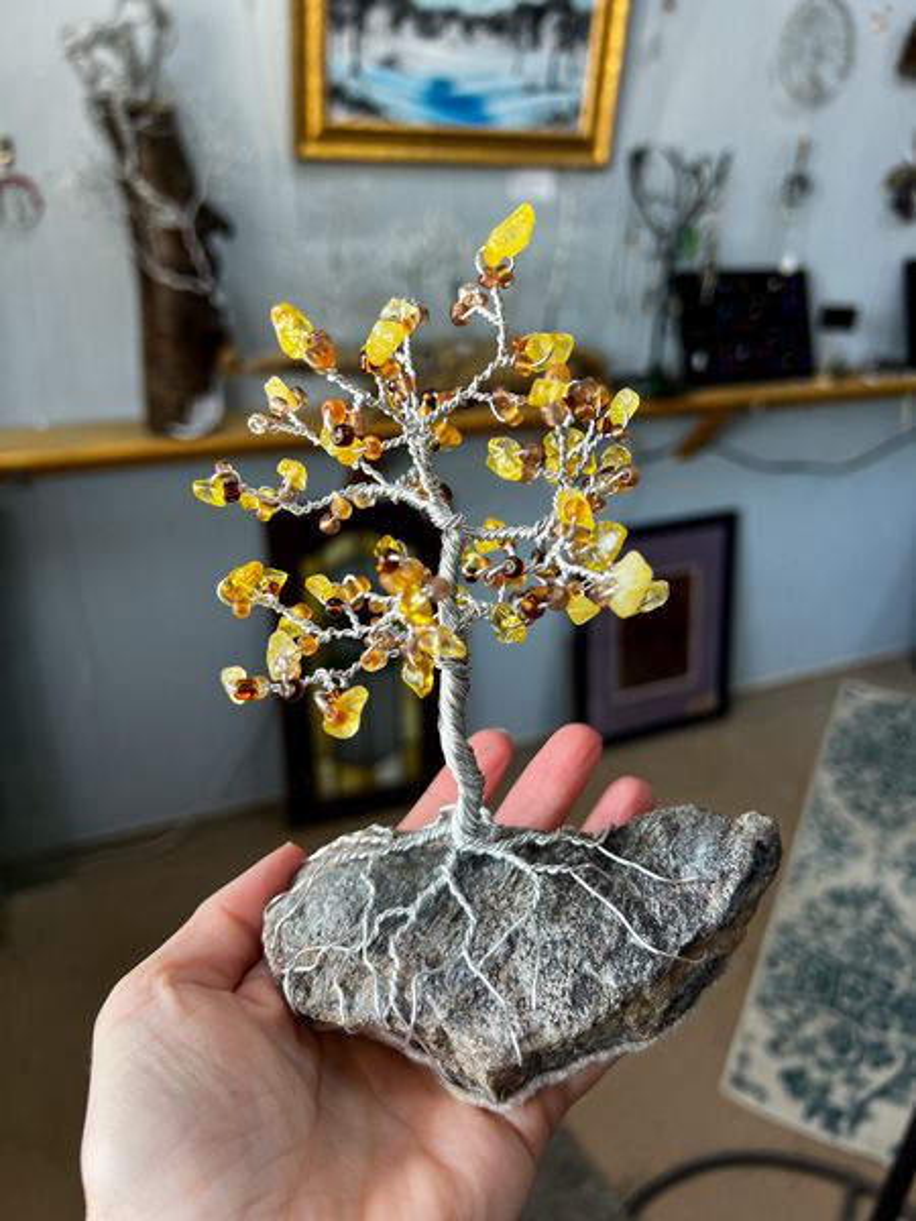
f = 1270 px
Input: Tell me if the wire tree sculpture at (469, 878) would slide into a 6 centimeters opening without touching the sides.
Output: No.
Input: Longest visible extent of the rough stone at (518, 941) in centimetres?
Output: 9.9
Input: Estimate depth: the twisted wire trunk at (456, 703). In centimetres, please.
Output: 26.0
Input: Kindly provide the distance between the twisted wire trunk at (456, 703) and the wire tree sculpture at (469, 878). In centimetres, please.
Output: 3.9
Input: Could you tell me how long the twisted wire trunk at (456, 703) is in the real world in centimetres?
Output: 6.7
